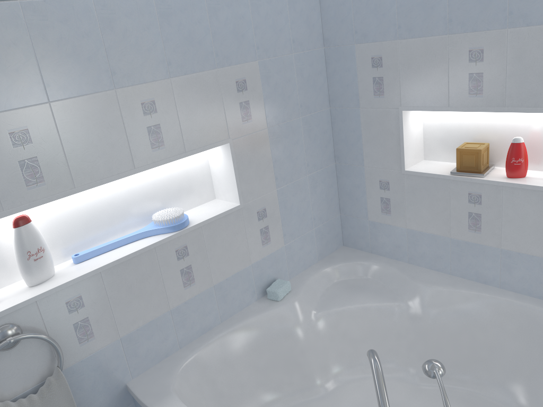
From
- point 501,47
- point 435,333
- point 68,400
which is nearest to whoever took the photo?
point 68,400

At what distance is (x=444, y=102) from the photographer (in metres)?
2.21

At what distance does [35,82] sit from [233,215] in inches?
41.8

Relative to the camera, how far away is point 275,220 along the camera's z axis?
8.34 feet

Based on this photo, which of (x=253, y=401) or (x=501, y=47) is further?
(x=253, y=401)

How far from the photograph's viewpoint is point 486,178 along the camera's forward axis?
2200mm

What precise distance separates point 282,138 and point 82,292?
1237 mm

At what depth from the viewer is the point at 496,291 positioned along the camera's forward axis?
7.58 ft

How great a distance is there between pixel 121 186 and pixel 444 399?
1.54 meters

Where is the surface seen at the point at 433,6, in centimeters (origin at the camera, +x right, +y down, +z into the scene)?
(72, -88, 210)

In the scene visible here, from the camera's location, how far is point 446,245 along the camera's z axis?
2466mm

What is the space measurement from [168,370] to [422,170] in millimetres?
1580

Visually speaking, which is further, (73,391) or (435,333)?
(435,333)

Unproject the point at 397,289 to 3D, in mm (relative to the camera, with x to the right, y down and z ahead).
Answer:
(690, 469, 2577)

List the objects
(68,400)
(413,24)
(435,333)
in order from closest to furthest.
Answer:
(68,400) < (413,24) < (435,333)

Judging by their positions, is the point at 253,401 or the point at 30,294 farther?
the point at 253,401

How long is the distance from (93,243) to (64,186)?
393 millimetres

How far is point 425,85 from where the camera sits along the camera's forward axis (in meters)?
2.25

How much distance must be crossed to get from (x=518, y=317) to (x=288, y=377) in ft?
3.76

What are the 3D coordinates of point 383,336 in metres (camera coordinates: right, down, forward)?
(0.59, 0.71, 2.50)

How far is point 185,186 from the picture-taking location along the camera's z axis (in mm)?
2339

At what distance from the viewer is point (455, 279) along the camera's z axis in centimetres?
247

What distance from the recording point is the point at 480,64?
204 centimetres
